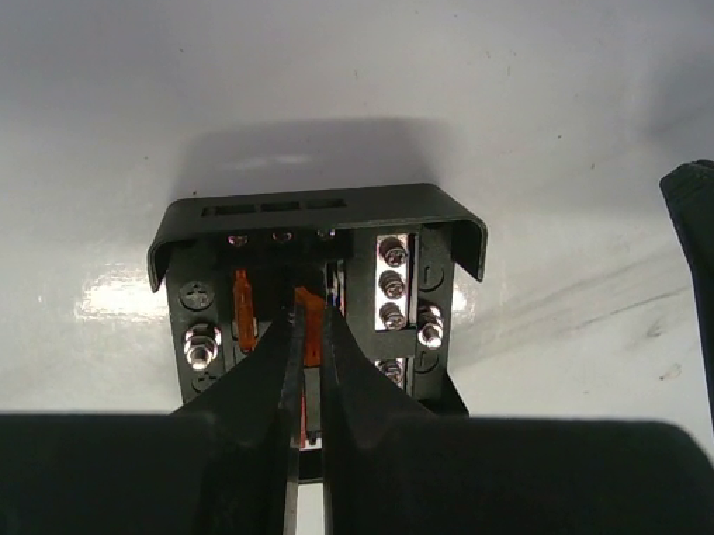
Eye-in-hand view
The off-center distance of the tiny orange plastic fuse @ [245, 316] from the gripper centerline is 13 millimeters left.
